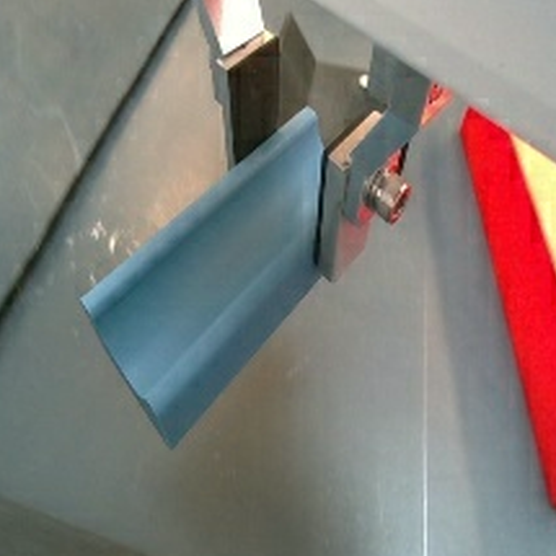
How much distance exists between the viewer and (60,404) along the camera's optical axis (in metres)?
0.216

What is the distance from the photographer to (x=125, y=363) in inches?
4.35

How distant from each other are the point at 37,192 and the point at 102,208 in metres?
0.040

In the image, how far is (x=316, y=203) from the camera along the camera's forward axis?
15.3cm

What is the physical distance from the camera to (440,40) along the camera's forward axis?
2.57 inches

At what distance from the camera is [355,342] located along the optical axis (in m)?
0.239

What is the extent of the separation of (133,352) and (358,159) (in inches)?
2.95

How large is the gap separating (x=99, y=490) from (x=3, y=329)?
0.102 meters

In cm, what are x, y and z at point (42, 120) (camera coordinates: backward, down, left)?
(-27.6, -8.2, 16.3)

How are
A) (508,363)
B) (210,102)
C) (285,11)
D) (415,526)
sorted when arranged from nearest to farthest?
(415,526)
(508,363)
(210,102)
(285,11)

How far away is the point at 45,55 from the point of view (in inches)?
11.33

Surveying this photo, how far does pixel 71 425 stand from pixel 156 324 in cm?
13.1

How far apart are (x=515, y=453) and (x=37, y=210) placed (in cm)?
30.3

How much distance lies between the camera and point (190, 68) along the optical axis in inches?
14.53

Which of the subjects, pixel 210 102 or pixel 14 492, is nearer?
pixel 14 492

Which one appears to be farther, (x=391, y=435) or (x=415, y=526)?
(x=391, y=435)

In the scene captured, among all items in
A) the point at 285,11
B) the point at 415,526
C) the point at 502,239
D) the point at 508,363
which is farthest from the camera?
the point at 285,11

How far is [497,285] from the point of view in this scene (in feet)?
0.855

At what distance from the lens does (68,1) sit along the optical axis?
312mm

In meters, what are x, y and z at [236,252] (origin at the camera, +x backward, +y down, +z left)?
(-0.130, -0.006, 0.013)

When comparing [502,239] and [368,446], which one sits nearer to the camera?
[368,446]

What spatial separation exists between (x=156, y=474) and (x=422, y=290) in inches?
6.98

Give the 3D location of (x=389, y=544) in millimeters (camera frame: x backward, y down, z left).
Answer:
(-188, 94, -52)
